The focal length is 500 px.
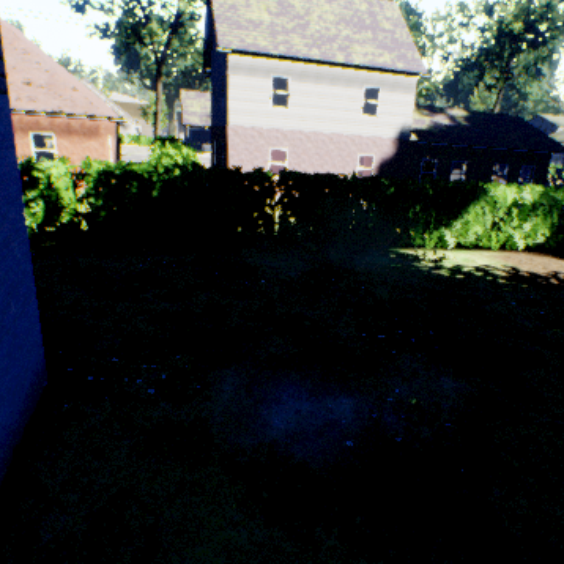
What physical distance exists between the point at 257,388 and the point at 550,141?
1247 inches

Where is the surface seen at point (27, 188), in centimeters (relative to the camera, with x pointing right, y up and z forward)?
(-624, 229, 1373)

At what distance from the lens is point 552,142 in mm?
30846

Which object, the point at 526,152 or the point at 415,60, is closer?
the point at 415,60

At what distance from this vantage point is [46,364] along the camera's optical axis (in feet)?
24.7

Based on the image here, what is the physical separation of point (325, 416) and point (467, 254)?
1170cm

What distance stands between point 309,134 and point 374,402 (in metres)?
23.1

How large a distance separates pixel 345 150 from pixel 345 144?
0.33 metres

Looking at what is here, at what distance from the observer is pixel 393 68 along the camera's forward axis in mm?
27303

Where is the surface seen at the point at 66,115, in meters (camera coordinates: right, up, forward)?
(-9.59, 7.50, 25.07)

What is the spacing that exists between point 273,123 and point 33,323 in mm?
22441

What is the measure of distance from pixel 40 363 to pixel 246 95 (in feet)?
73.2

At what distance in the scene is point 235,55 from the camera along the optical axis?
25.9 m

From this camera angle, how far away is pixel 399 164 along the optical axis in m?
29.0

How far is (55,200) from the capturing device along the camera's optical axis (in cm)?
1395

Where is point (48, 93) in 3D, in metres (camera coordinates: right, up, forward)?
(-10.55, 8.59, 25.50)

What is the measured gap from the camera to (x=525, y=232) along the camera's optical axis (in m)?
16.5

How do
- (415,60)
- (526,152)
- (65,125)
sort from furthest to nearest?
(526,152) → (415,60) → (65,125)

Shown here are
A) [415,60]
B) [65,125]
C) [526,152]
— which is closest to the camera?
[65,125]

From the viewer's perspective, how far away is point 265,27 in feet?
89.1

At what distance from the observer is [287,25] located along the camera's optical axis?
27.6 meters

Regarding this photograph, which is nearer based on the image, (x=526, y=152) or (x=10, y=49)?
(x=10, y=49)
